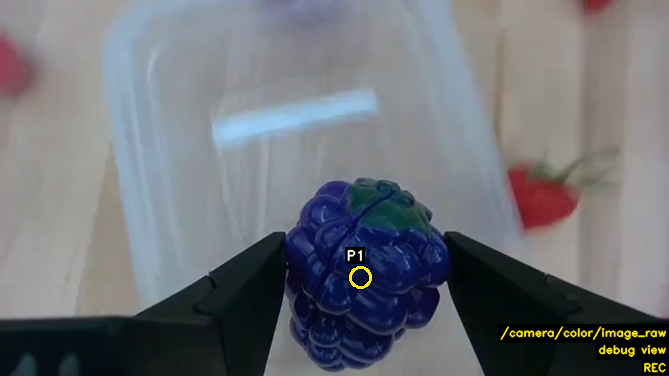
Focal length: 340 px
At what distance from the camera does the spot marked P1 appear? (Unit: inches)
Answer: 3.3 in.
